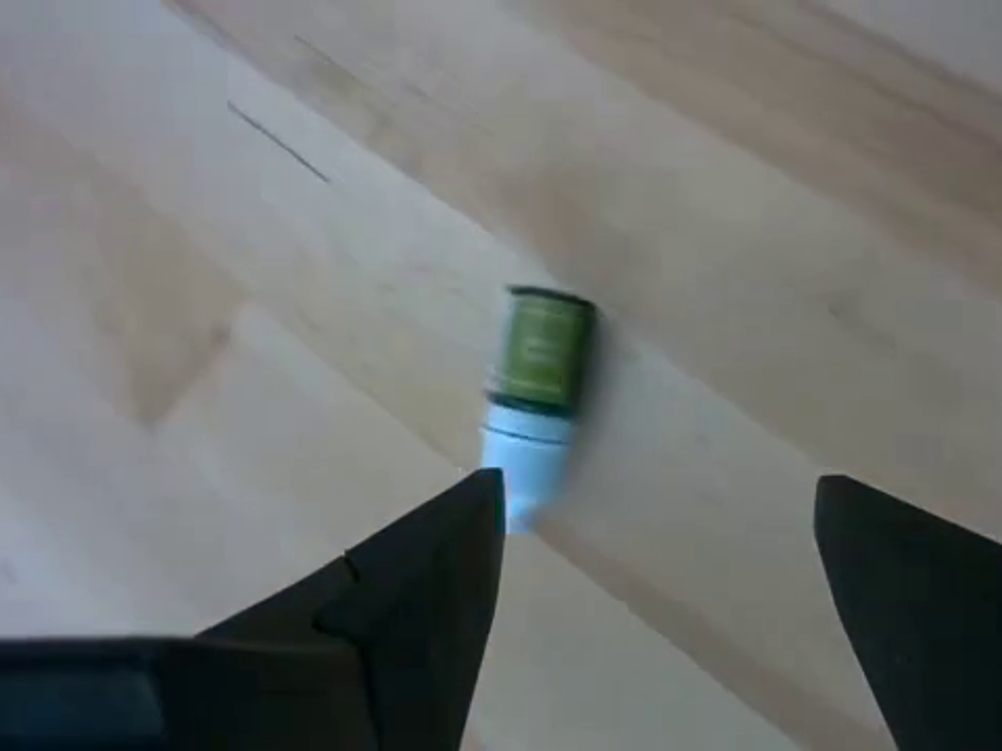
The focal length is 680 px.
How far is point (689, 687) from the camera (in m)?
0.136
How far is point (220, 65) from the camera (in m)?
0.170
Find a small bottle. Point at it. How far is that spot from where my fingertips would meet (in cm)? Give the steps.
Where the fingertips would meet: at (663, 500), depth ≈ 11.0 cm
Small bottle: at (537, 376), depth ≈ 12.7 cm
Ahead = object depth - fingertip depth = 12.7 - 11.0 = 1.7 cm
Right of the fingertips ≈ -2.2 cm
Down from the fingertips ≈ -2.0 cm
Total distance = √(ahead² + right² + down²) = √(1.7² + (-2.2)² + (-2.0)²) = 3.4 cm
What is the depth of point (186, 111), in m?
0.171
